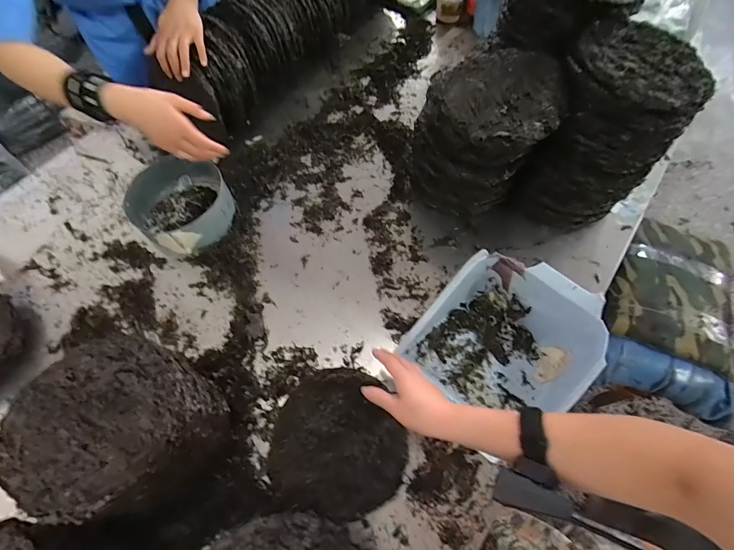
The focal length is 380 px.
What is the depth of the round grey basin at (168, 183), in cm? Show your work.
Edge pixels: (123, 206), (236, 206)
Real size ≈ 23.3 cm
Apparent size = 236 − 123 = 113 px
Depth = focal length × real size ÷ apparent size = 380 × 23.3 ÷ 113 = 78.4 cm
